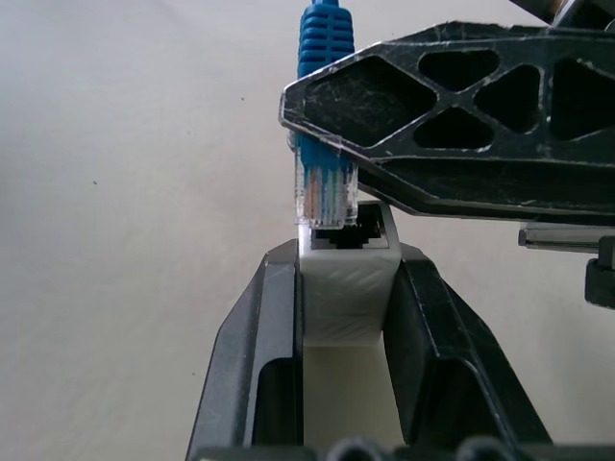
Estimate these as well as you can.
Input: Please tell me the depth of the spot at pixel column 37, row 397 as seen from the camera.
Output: Estimated at 8.3 centimeters.
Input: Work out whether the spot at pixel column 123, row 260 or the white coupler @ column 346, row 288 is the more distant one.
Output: The spot at pixel column 123, row 260, I'd say.
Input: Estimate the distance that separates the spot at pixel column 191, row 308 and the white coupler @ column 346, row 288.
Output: Estimated: 4.9 centimeters.
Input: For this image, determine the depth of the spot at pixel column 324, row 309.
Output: Estimated at 8.2 centimeters.
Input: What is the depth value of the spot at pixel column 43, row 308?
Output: Roughly 9.4 centimeters.
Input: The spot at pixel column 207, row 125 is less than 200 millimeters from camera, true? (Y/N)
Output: Y.
